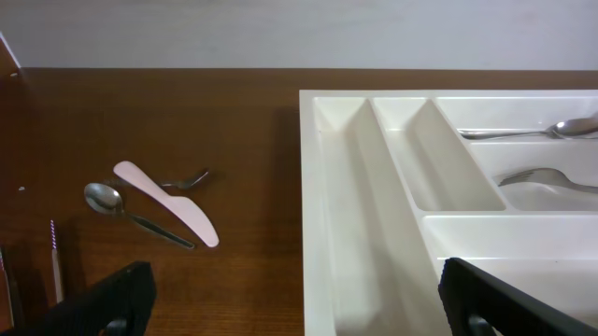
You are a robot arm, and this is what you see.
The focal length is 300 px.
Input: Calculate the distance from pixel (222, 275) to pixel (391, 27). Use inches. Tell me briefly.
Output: The vector from pixel (222, 275) to pixel (391, 27) has a length of 20.5 inches.
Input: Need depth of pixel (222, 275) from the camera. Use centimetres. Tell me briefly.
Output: In this image, the depth of pixel (222, 275) is roughly 25.6 centimetres.
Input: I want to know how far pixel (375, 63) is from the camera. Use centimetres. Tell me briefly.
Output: From the lens, pixel (375, 63) is about 60.2 centimetres away.
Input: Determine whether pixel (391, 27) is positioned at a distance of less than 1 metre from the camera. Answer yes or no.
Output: Yes
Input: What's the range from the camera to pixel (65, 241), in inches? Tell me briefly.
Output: The distance between the lens and pixel (65, 241) is 11.2 inches.
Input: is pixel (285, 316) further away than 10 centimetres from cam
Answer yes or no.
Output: Yes
